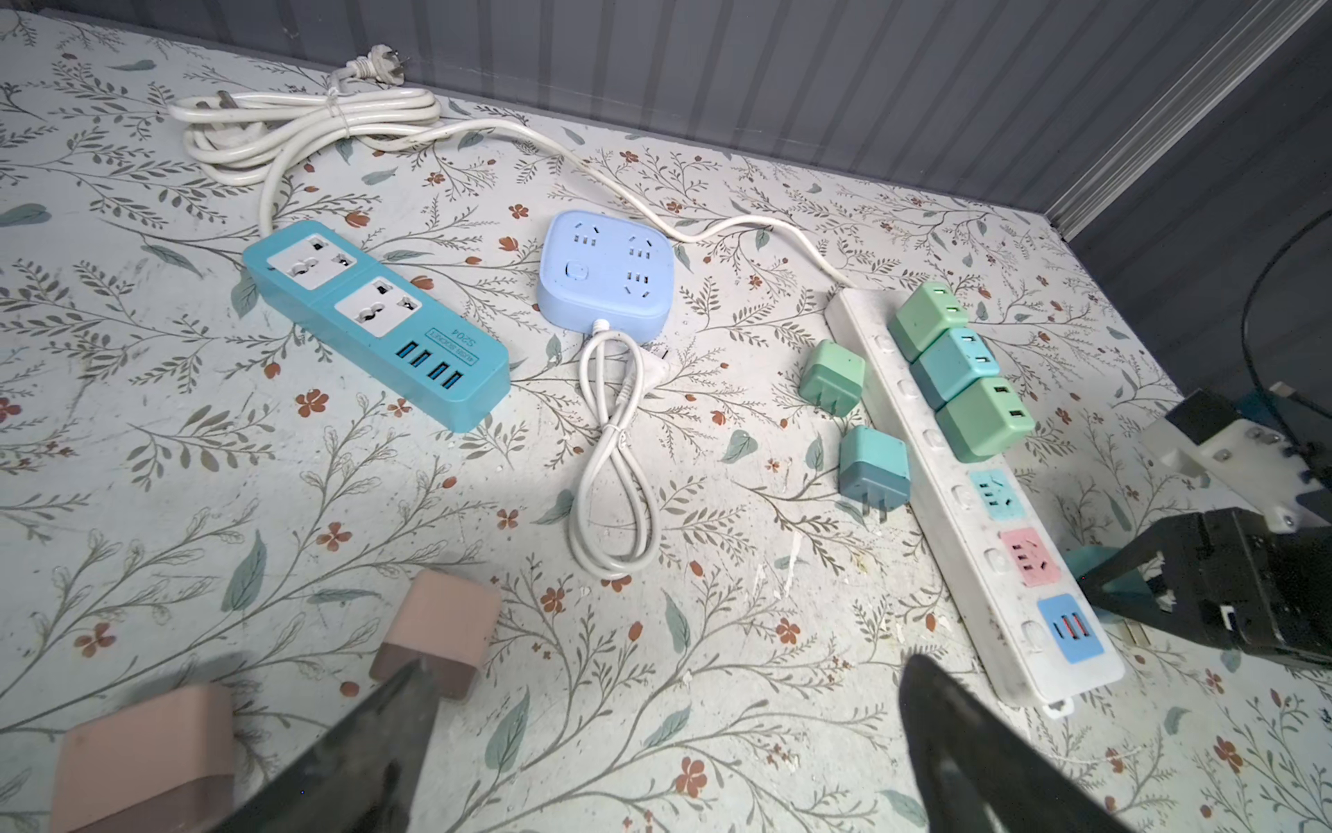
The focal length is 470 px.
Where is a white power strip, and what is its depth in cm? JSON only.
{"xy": [1043, 646], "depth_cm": 27.5}
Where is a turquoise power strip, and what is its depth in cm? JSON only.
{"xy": [321, 282], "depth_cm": 27.5}
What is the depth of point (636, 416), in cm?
32.2
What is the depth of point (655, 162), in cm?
48.4
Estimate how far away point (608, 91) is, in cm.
51.0
